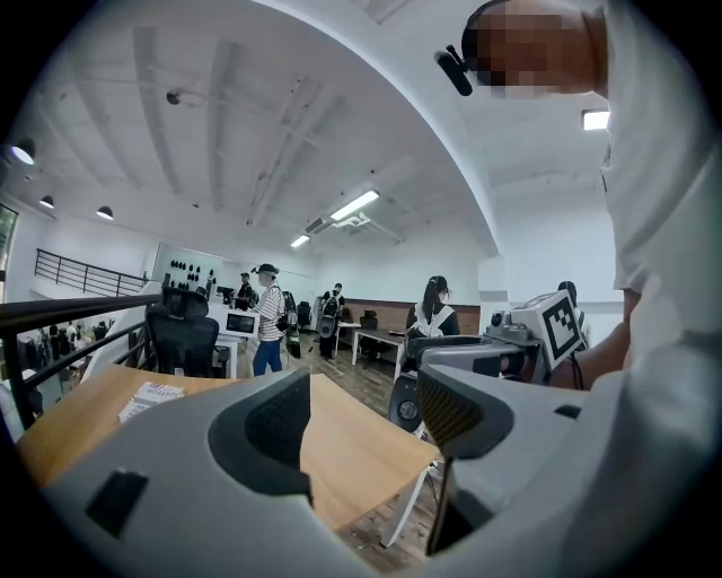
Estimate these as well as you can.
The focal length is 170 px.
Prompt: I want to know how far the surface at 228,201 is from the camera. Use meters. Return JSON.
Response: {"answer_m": 3.77}

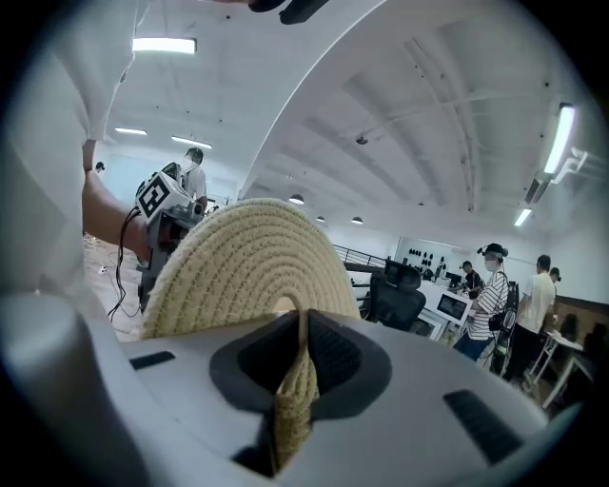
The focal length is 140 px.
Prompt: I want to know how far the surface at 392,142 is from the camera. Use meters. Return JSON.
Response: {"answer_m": 2.53}

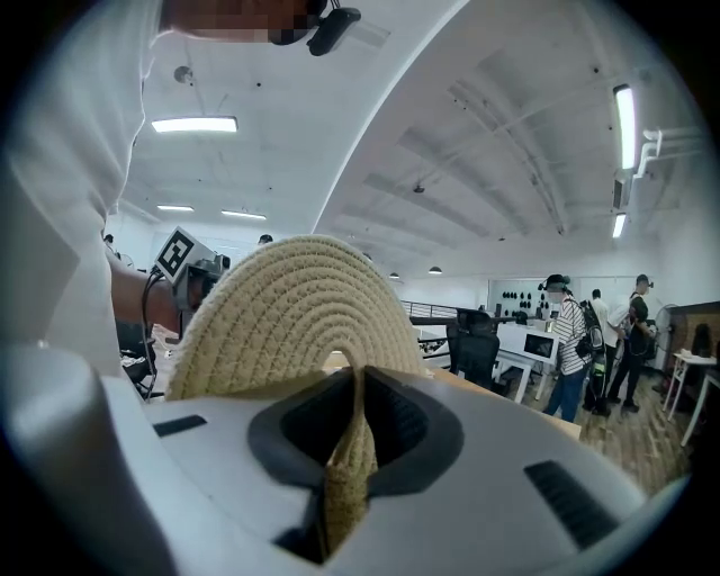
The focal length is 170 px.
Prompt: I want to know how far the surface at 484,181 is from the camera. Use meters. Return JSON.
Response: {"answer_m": 2.61}

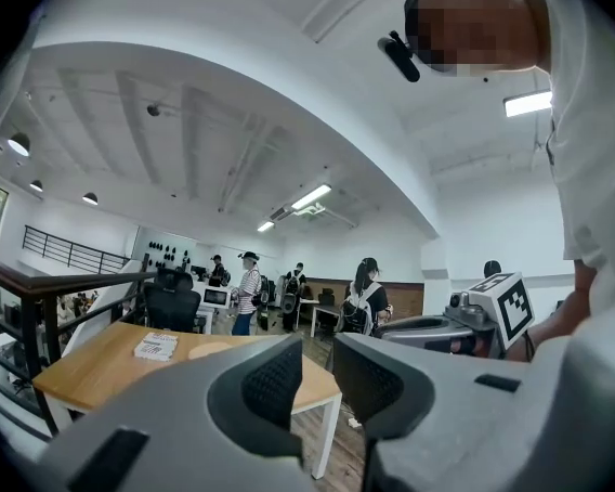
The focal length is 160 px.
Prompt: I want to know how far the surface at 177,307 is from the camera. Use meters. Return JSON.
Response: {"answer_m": 1.14}

